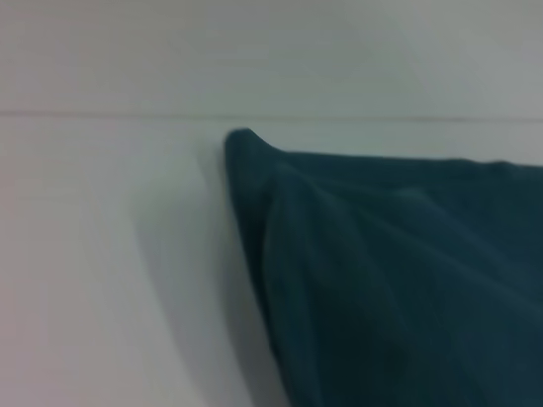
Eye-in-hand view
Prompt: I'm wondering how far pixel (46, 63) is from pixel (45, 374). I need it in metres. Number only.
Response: 0.197

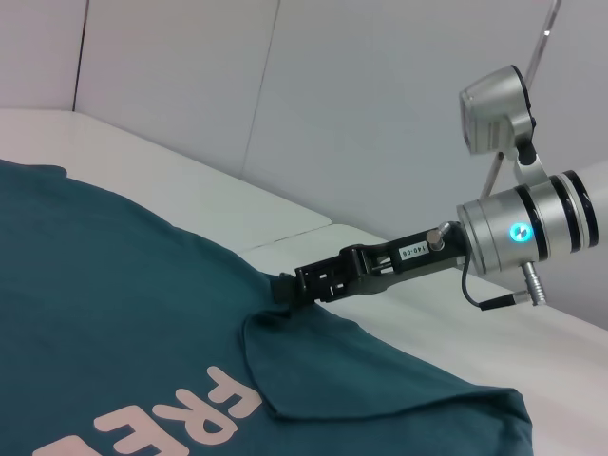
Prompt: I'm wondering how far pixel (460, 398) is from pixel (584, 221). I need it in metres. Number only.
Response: 0.164

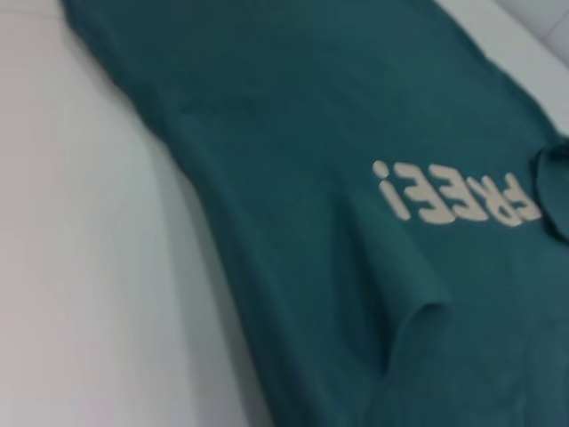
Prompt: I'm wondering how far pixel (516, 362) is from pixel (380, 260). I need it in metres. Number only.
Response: 0.103

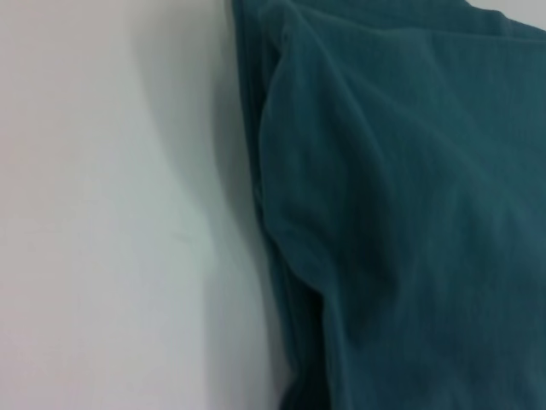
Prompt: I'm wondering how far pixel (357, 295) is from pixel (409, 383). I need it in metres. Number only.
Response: 0.039

